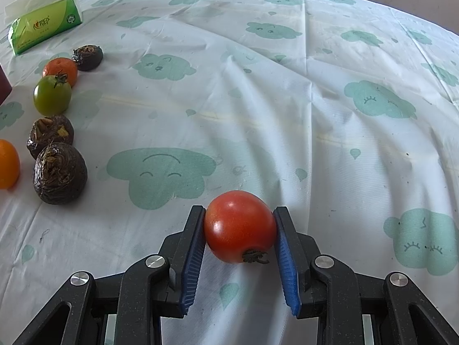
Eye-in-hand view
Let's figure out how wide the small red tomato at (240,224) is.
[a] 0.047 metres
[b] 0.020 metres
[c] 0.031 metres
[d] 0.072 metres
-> c
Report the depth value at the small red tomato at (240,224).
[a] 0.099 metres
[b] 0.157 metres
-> a
